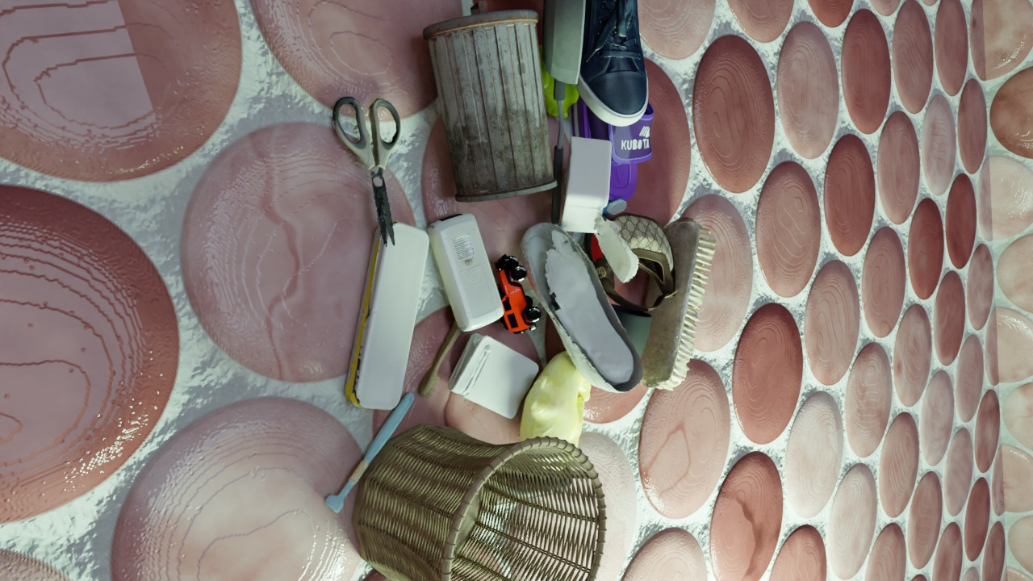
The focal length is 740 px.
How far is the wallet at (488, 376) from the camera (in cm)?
93.7
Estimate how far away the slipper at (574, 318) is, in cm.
97.5
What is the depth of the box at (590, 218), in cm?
95.2
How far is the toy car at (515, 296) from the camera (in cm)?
93.3
